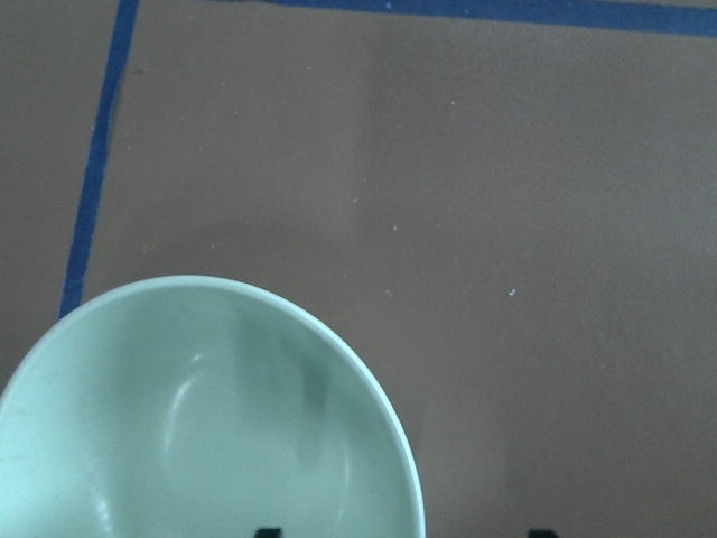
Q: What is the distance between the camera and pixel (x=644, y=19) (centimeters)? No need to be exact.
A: 18 cm
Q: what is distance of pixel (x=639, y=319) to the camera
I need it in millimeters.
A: 179 mm
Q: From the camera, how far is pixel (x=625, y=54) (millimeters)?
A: 184 mm
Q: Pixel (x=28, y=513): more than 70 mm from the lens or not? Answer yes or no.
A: Yes
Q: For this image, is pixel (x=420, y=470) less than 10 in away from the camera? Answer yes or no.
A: Yes
